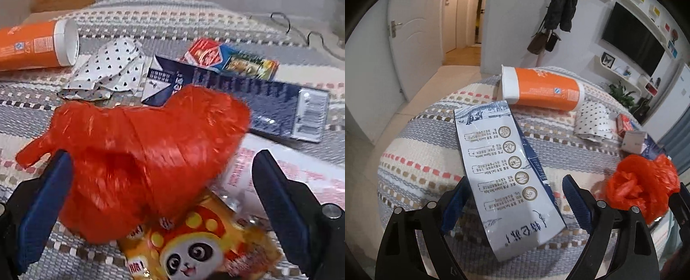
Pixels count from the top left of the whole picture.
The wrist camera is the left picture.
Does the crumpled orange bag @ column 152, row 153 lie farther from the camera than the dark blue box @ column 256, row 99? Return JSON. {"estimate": false}
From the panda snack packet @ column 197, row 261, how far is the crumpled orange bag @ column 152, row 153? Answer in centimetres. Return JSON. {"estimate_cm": 7.4}
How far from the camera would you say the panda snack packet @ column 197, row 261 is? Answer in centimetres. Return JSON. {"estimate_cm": 15.0}
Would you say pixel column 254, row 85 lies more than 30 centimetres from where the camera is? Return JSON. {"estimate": false}
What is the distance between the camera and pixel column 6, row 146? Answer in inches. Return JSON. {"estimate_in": 9.0}
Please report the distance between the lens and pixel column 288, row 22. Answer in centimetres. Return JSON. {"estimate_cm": 164.4}
